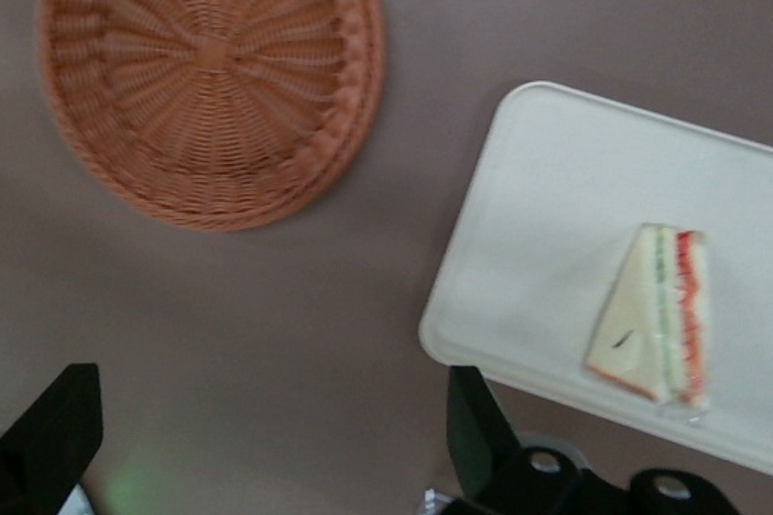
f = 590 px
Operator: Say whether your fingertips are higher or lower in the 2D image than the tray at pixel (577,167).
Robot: lower
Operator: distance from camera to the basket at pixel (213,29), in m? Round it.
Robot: 0.50 meters
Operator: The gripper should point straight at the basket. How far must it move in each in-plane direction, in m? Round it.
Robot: left by 0.08 meters; up by 0.12 meters
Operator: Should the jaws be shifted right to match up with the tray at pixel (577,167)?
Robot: yes
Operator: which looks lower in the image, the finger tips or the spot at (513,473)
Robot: the spot at (513,473)
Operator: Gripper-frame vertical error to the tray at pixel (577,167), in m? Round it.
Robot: up by 0.01 meters
